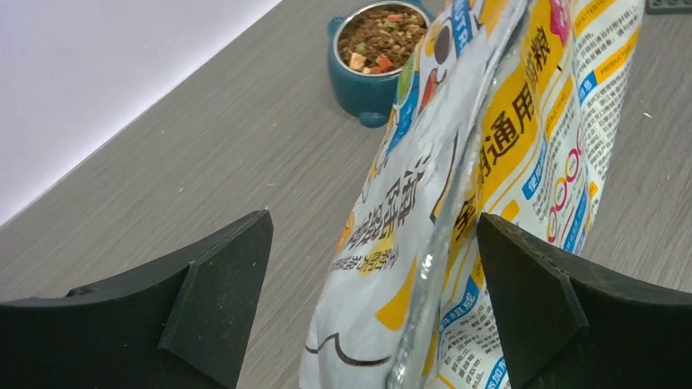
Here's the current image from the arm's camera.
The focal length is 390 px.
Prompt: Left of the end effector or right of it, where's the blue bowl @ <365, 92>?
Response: left

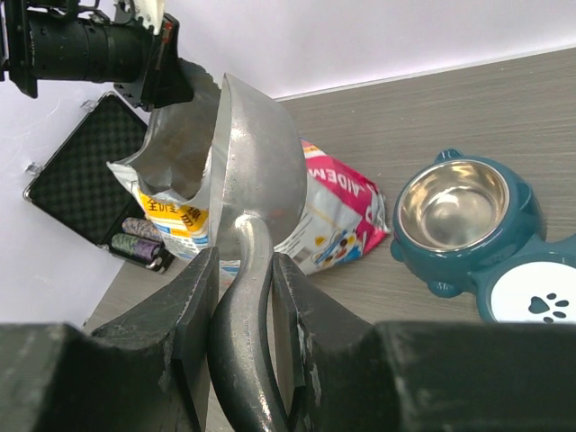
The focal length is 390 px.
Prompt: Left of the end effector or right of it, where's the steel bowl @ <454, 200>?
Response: right

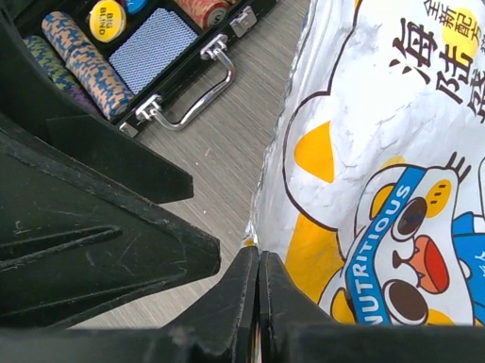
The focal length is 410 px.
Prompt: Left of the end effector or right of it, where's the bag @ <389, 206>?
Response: right

